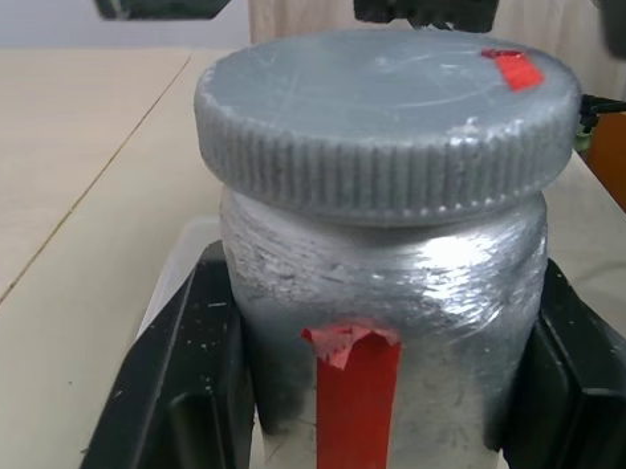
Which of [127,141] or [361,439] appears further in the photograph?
[127,141]

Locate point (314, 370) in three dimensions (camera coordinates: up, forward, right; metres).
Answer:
(-0.017, 0.065, 0.000)

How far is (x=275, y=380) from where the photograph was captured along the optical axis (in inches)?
2.76

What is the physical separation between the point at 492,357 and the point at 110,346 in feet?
0.672

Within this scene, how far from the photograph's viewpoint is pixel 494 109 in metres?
0.055

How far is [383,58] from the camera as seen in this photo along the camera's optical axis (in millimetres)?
68

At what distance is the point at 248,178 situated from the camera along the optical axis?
0.184 feet

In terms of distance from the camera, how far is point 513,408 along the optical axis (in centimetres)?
7.4

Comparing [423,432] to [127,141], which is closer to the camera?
[423,432]

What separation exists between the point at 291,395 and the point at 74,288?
22.8 centimetres

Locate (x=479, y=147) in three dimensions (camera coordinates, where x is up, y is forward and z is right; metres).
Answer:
(0.009, 0.051, 0.016)

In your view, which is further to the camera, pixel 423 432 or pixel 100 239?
pixel 100 239

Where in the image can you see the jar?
[382,305]

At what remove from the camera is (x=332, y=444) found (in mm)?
69

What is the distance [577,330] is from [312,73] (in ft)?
0.153

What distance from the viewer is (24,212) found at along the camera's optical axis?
1.051 ft

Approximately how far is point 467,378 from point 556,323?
0.014 meters

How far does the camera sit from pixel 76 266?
0.913 ft
